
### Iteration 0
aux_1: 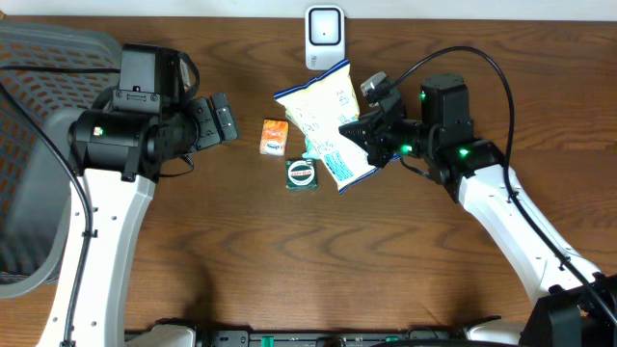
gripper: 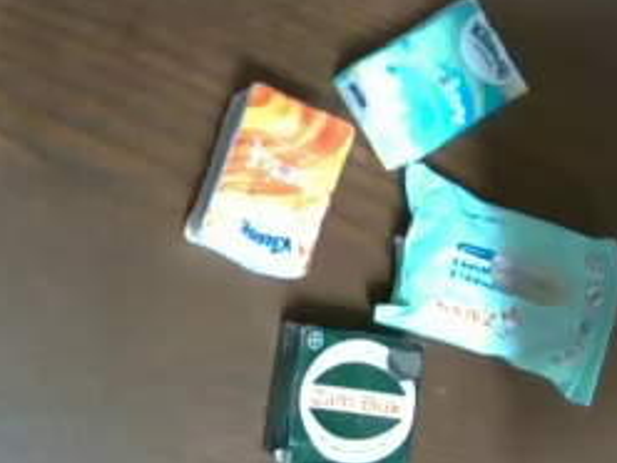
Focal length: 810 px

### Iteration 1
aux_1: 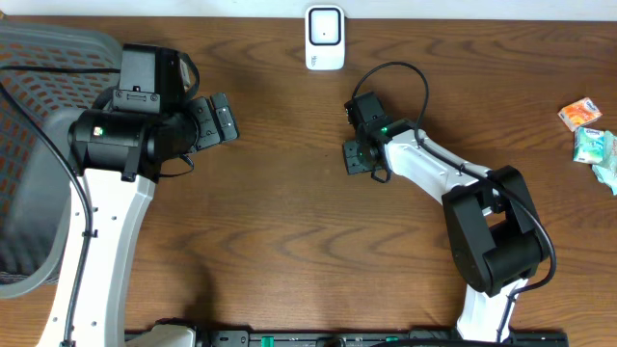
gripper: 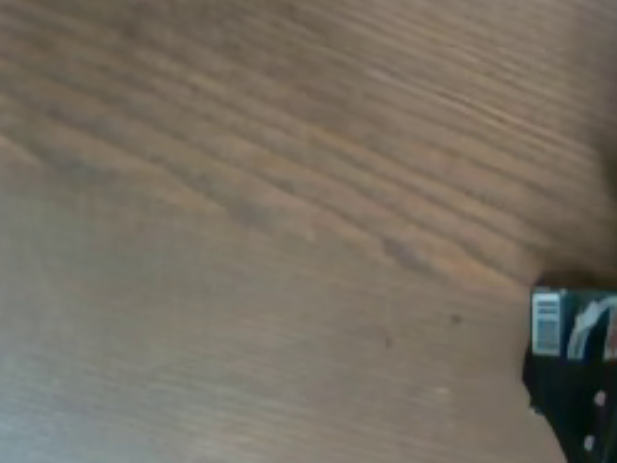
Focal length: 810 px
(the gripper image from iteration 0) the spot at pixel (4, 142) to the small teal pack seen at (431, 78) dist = 20 cm.
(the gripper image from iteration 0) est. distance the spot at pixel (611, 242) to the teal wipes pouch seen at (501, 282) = 7 cm.
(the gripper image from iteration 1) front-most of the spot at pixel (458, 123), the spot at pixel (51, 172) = The spot at pixel (51, 172).
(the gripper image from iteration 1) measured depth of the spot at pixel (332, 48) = 40 cm.
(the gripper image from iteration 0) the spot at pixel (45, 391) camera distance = 34 cm.
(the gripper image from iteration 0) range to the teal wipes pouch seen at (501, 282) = 39 cm.
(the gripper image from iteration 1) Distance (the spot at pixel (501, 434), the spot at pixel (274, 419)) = 12 cm.
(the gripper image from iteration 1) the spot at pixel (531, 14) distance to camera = 45 cm.
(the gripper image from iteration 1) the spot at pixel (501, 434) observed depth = 43 cm.
